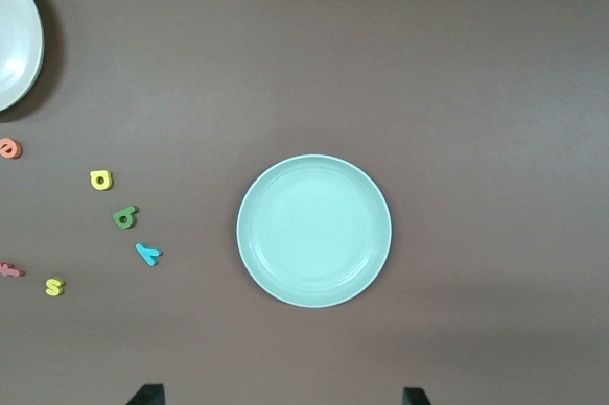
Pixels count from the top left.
Where in the image do you see a green plate, and how far from the camera (in millimetres)?

x=313, y=231, 538 mm

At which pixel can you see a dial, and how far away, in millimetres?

not found

